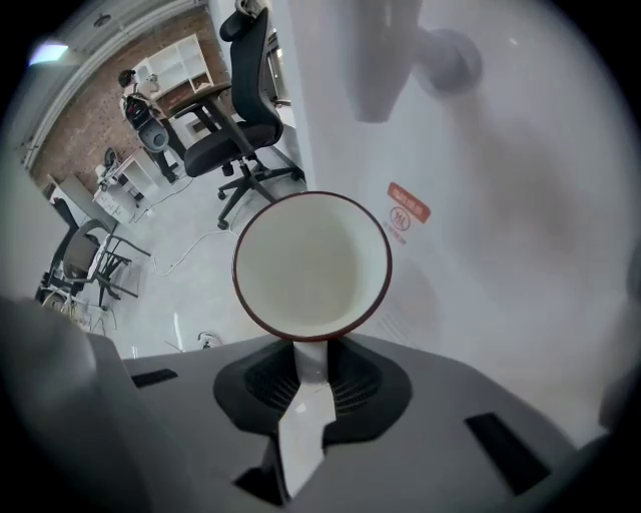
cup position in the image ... (309, 266)
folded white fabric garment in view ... No.
